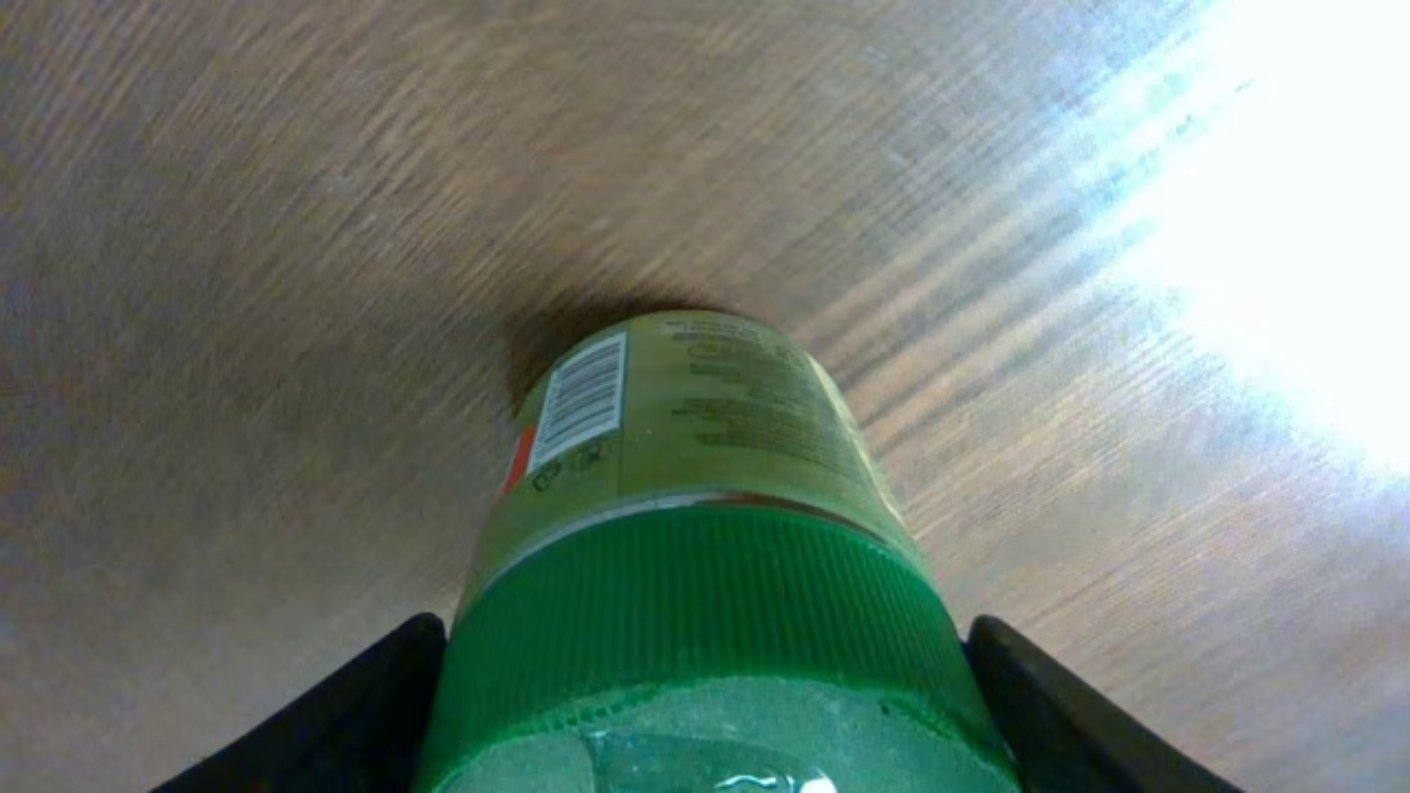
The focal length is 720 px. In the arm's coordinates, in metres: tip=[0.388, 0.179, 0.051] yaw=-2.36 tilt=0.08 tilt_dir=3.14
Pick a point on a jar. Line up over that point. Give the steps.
Jar: at (686, 430)
Spot straight below the gripper: (683, 431)
Gap right in the picture ≈ -0.001 m
Gap up in the picture ≈ 0.028 m
Picture right, in the arm's axes = (cos(yaw), sin(yaw)) = (cos(-2.36), sin(-2.36)) = (-0.710, -0.704)
Picture up, in the arm's axes = (-sin(yaw), cos(yaw)) = (0.704, -0.710)
Move = gap right × picture right + gap up × picture up = -0.001 × (-0.710, -0.704) + 0.028 × (0.704, -0.710) = (0.020, -0.019) m
Target = tip + move = (0.388, 0.179) + (0.020, -0.019) = (0.408, 0.160) m
Distance to move = √(0.020² + (-0.019)²) = 0.028 m
Lined up already (within 0.02 m)? 0.028 ≥ 0.02, so no
